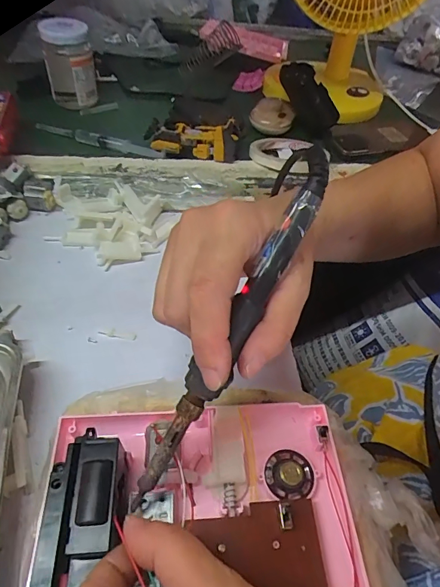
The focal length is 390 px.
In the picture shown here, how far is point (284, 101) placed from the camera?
582 millimetres

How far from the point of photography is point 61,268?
36.2cm

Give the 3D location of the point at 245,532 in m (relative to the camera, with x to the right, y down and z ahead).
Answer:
(0.013, 0.125, 0.204)

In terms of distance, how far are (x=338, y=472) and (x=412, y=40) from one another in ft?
2.920

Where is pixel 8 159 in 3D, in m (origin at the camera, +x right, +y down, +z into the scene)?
(-0.236, -0.149, 0.437)

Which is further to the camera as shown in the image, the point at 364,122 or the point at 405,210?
the point at 364,122

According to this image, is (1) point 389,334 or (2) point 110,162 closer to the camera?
(2) point 110,162

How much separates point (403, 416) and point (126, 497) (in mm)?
236

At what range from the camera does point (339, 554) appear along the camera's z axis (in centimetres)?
20.5

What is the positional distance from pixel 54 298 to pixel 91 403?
129 millimetres

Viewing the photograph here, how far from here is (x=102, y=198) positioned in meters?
0.425

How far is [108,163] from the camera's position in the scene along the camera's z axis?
1.481ft

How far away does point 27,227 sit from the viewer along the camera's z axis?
397 millimetres

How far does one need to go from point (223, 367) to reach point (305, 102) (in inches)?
20.09

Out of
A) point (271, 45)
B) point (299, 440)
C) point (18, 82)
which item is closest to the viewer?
point (299, 440)

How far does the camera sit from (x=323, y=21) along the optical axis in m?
0.518

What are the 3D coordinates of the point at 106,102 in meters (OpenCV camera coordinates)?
(-0.164, -0.276, 0.565)

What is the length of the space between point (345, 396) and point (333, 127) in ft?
1.240

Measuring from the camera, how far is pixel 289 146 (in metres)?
0.525

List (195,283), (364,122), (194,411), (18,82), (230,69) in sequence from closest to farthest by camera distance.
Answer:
(195,283) → (194,411) → (18,82) → (364,122) → (230,69)

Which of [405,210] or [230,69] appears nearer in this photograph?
[405,210]

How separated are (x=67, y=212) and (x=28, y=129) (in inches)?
7.33

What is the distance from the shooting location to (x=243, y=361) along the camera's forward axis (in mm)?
191
